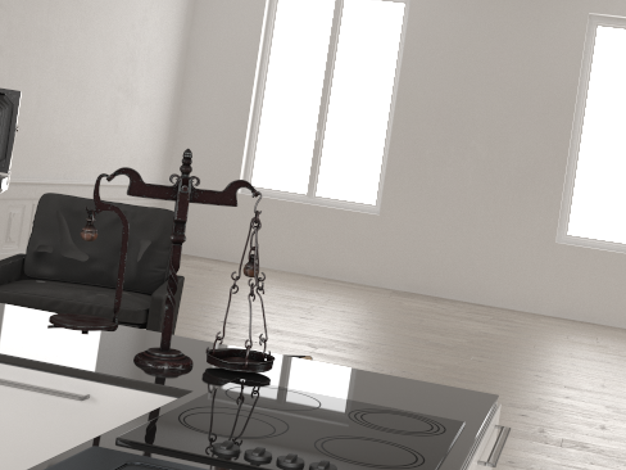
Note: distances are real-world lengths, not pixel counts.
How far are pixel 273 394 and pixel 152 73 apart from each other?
35.4 feet

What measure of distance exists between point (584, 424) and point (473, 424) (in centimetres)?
486

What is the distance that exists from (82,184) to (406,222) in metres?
3.77

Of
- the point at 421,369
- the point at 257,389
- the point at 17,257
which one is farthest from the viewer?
the point at 421,369

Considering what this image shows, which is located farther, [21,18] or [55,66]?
[55,66]

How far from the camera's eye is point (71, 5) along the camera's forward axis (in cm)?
1075

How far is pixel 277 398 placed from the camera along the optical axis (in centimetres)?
236

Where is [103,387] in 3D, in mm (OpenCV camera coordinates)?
(-432, 312, 2401)

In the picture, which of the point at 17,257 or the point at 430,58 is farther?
the point at 430,58

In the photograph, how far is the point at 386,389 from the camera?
8.67 feet

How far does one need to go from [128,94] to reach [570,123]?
4912 mm

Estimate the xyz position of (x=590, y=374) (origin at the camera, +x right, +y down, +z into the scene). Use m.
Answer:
(2.21, 1.10, 9.00)

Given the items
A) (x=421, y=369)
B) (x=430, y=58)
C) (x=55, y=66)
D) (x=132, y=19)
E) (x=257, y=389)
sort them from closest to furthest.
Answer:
1. (x=257, y=389)
2. (x=421, y=369)
3. (x=55, y=66)
4. (x=132, y=19)
5. (x=430, y=58)

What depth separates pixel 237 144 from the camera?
1362 cm

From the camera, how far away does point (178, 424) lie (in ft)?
6.70

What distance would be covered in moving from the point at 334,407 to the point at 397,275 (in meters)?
10.9

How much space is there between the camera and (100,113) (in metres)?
11.8

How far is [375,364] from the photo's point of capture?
811cm

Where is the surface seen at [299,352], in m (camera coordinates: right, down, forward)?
(-0.09, 0.83, 8.15)

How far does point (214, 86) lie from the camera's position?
13669 mm

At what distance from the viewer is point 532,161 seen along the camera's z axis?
12.7 meters

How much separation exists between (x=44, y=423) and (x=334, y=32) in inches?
448

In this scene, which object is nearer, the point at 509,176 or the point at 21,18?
the point at 21,18
